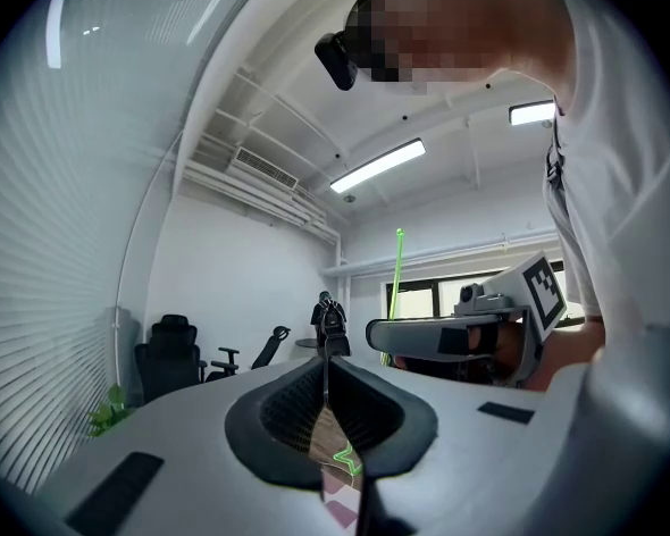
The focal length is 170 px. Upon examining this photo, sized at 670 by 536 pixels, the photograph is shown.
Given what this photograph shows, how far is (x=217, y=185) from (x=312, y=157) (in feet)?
4.656

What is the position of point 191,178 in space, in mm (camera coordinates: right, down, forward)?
(-1742, -1109, 1543)

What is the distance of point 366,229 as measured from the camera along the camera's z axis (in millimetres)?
3302

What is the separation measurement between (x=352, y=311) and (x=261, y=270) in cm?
188.9

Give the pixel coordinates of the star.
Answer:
(346,461)

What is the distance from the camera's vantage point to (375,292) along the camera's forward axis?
3.132 metres

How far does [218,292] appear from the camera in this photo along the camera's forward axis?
193.2 cm

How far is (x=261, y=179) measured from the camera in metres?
2.040

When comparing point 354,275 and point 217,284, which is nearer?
point 217,284

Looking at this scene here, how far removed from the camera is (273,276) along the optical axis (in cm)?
264.6

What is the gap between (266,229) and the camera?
268.8 centimetres

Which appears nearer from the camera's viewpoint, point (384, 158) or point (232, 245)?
point (384, 158)

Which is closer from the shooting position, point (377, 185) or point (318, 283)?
point (377, 185)

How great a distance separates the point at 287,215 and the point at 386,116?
6.645 ft

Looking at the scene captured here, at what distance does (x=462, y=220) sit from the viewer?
7.351ft

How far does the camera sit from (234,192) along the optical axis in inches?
77.30

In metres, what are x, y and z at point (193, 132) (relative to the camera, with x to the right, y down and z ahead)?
(-1.457, -1.445, 1.157)

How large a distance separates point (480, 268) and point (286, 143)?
340.7cm
